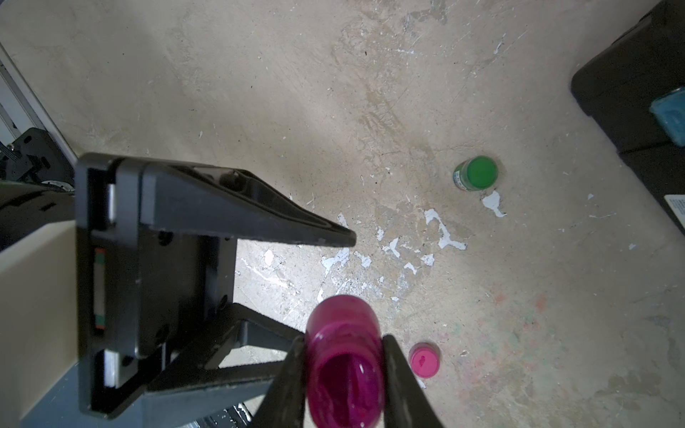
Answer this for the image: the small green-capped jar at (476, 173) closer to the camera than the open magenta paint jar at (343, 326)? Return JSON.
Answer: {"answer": false}
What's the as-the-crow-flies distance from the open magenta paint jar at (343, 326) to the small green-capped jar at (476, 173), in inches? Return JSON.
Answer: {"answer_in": 9.1}
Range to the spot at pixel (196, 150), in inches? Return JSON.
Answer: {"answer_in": 11.7}
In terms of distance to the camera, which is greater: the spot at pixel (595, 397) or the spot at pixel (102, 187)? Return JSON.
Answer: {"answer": "spot at pixel (595, 397)"}
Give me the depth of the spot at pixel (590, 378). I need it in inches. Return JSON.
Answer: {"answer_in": 11.0}
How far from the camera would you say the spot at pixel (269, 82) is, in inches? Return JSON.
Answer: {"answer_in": 11.6}
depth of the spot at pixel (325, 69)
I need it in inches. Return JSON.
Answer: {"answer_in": 11.4}
